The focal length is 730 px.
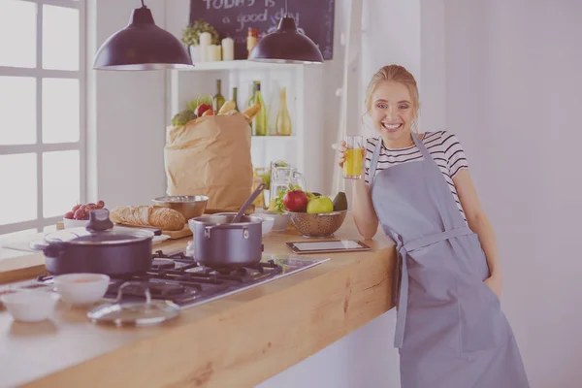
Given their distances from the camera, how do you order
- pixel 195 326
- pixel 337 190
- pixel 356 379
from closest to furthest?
pixel 195 326 → pixel 356 379 → pixel 337 190

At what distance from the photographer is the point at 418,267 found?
2367 millimetres

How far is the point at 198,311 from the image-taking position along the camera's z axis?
152 centimetres

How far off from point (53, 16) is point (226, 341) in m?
3.14

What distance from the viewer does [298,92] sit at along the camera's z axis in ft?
13.5

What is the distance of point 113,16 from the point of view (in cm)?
438

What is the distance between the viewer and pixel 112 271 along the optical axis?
5.29ft

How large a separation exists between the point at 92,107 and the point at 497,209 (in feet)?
7.80

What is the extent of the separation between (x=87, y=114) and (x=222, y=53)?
883 mm

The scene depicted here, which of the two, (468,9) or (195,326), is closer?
(195,326)

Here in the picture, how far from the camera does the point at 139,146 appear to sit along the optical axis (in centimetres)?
465

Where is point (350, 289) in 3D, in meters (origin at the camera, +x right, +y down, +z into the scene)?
(0.17, 0.28, 2.12)

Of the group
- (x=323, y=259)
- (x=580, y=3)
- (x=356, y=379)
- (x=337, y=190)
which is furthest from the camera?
(x=337, y=190)

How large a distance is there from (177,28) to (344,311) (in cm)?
314

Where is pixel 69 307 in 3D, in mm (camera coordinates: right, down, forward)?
(-472, 243, 1562)

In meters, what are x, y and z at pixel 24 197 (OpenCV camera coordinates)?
(-1.46, 0.02, 4.03)

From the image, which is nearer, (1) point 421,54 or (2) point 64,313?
(2) point 64,313

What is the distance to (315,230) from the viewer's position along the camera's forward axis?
255 centimetres

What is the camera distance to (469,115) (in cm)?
362

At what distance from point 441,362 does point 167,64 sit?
132 centimetres

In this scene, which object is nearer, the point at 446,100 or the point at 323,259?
the point at 323,259

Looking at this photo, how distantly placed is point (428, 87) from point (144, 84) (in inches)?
77.5

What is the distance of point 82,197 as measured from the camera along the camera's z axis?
14.5 feet
